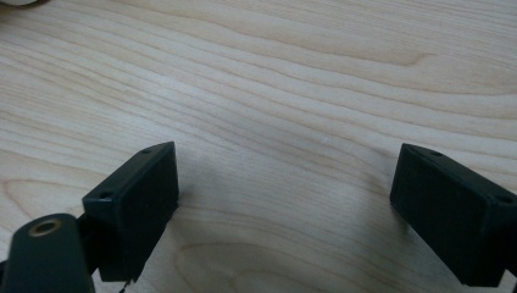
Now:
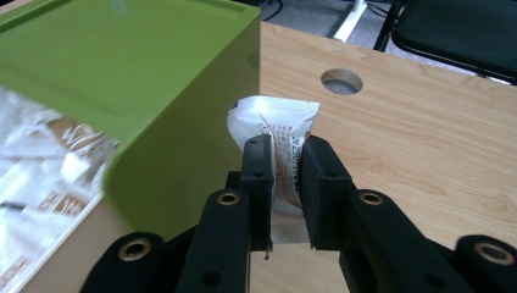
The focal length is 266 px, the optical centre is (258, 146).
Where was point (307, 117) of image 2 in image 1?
out of view
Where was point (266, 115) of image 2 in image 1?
out of view
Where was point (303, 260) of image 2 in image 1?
out of view
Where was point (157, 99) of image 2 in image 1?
out of view
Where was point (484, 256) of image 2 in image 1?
on the gripper
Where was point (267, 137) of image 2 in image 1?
moved
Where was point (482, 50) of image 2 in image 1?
out of view
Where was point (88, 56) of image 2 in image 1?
out of view
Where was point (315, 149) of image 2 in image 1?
on the gripper
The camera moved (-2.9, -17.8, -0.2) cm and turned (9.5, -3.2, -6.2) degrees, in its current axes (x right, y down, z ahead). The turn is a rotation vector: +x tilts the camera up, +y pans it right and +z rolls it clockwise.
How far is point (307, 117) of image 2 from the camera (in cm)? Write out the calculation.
Match in image 1: out of view, so can't triangulate
Estimated depth ≈ 9.5 cm
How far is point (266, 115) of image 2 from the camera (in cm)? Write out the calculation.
Match in image 1: out of view, so can't triangulate
Estimated depth ≈ 9.7 cm
